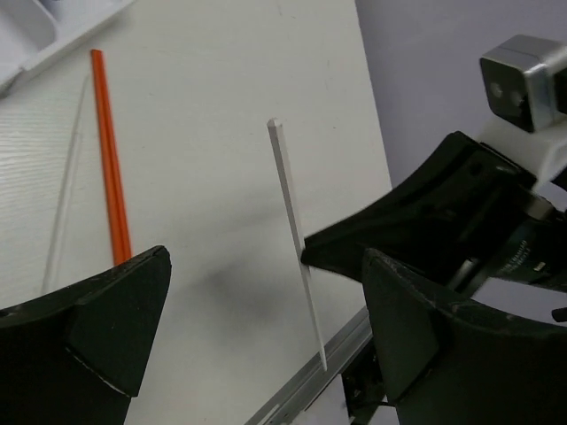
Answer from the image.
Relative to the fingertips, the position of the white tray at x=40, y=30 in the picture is higher.
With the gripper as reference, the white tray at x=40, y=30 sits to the left.
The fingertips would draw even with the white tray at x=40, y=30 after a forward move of 15.8 cm.
